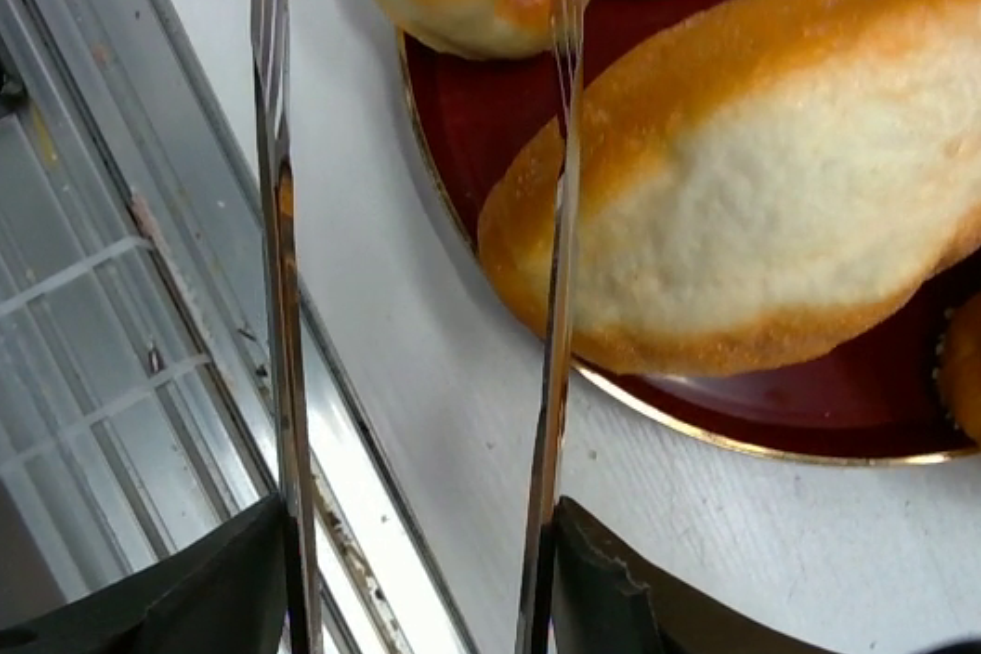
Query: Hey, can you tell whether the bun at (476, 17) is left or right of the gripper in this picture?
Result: right
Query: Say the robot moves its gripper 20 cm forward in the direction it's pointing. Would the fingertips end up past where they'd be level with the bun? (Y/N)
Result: Y
